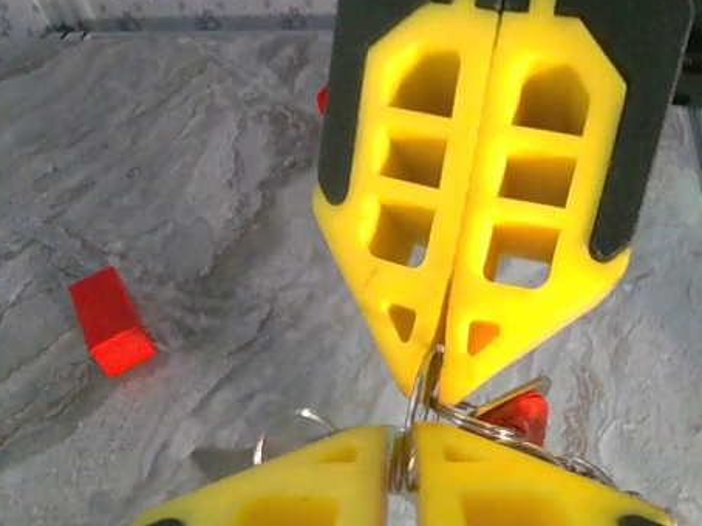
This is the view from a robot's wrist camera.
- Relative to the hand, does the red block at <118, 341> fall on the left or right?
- Left
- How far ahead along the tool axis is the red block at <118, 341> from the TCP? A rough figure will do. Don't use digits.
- Twenty-one centimetres
